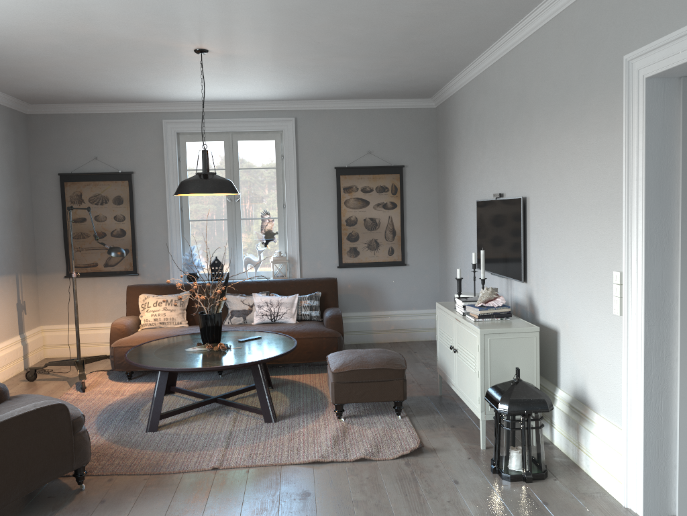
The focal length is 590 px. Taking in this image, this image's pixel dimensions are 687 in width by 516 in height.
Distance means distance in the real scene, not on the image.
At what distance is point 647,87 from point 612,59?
37 cm

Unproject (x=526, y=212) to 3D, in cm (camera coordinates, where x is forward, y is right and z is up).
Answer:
(419, 129, 29)

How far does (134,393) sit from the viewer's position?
506 centimetres

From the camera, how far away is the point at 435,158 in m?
6.77

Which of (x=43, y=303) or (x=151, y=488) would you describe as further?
(x=43, y=303)

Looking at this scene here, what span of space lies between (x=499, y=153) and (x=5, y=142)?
187 inches

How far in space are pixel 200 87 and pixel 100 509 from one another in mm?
3930

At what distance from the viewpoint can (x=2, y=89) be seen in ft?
18.2

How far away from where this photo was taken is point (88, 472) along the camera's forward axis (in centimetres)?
351

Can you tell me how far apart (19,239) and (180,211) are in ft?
5.37

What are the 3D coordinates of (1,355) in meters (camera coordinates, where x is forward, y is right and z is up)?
(5.61, -3.23, -0.95)

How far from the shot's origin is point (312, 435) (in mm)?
4009

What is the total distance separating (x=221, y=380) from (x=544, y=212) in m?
3.19

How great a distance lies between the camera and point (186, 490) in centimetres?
327

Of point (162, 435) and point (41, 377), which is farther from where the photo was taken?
point (41, 377)

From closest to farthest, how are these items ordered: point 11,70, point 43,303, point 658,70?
point 658,70
point 11,70
point 43,303

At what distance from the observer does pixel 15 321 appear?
597cm

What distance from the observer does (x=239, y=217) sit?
21.9ft

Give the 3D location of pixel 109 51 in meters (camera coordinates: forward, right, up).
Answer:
(4.41, -1.74, 1.50)

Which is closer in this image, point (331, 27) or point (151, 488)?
point (151, 488)

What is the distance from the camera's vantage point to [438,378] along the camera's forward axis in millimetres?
4824

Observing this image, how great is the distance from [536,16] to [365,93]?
8.64 ft

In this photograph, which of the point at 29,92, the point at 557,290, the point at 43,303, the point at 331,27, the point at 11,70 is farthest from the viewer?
the point at 43,303
